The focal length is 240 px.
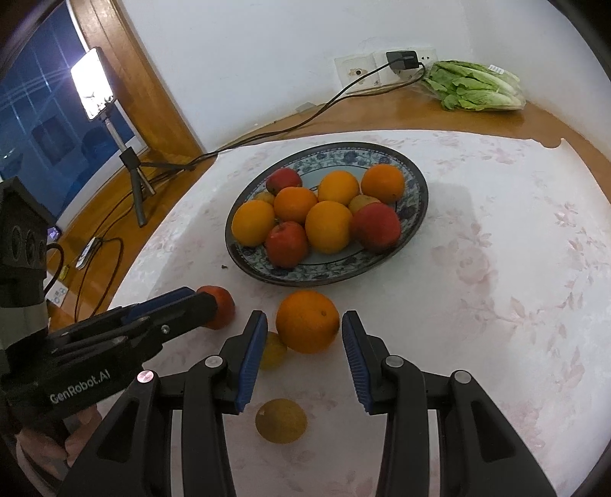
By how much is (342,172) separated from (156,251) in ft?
0.796

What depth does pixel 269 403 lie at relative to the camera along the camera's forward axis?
0.104 m

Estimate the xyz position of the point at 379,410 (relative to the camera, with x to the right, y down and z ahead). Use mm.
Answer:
(25, 52, 65)

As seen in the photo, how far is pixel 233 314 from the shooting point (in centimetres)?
16.0

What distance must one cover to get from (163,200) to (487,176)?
50.1 centimetres

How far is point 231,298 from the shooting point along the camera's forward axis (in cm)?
15.6

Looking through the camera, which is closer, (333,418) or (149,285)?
(333,418)

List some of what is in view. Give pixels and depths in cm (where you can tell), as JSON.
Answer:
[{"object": "white flowered cloth", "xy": [497, 268], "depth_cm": 12.1}, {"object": "blue patterned plate", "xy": [414, 214], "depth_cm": 15.1}, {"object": "charger cable", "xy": [401, 61]}, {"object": "tripod", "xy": [131, 159], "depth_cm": 32.9}, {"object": "bagged lettuce", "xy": [476, 92], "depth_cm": 23.9}]

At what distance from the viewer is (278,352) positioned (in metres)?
0.124

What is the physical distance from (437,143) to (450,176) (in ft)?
0.224

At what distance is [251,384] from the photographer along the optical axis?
0.253 ft

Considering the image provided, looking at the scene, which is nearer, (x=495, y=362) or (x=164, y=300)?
(x=495, y=362)

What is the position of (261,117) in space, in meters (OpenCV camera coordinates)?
(-0.093, -0.289, 0.423)

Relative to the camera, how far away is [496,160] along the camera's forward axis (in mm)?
174

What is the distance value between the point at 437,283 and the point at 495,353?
6.0cm

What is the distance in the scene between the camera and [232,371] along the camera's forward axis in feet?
0.238

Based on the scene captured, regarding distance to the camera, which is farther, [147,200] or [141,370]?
[147,200]

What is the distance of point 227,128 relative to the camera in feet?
1.385
